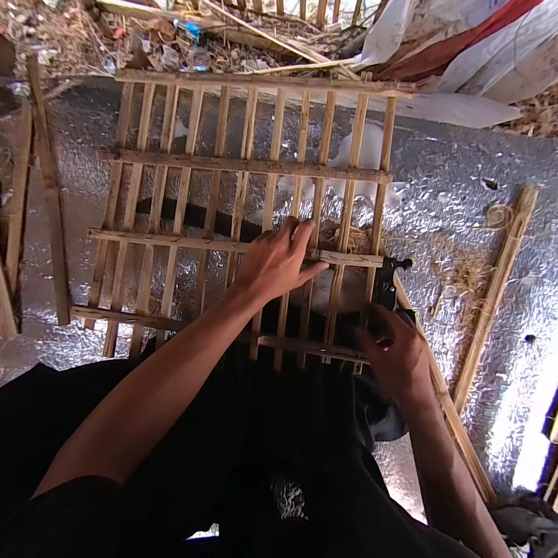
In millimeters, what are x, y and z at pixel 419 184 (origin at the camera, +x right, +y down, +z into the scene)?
(250, -168, 463)

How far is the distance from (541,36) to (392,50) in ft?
1.318

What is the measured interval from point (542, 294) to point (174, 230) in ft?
2.177

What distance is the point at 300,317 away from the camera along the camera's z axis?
44.2cm

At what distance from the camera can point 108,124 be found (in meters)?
0.494

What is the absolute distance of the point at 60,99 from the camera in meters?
0.501

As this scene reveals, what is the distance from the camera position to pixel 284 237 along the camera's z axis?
375 mm

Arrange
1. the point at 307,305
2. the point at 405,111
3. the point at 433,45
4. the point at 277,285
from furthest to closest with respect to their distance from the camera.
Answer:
1. the point at 433,45
2. the point at 405,111
3. the point at 307,305
4. the point at 277,285

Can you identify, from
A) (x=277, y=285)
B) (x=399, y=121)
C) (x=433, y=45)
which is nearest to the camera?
(x=277, y=285)

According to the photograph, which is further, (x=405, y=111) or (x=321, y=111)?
(x=405, y=111)

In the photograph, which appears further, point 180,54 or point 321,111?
point 180,54

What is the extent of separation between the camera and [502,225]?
46.0 centimetres

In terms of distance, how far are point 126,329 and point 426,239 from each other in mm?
592

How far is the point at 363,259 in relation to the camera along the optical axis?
43.5 cm

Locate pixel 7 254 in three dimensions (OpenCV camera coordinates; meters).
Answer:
(-0.540, -0.048, 0.517)

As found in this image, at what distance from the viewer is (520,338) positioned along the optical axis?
45.9 centimetres

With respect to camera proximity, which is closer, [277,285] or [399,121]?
[277,285]

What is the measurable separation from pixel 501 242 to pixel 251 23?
1.418m

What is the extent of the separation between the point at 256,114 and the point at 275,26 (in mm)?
1083

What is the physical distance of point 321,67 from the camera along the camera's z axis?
1.096 m

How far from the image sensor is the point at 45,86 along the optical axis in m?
0.509

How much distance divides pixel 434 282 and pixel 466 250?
0.265 feet

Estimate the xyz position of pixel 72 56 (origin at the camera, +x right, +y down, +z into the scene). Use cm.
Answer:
(-106.8, -114.9, 134.1)
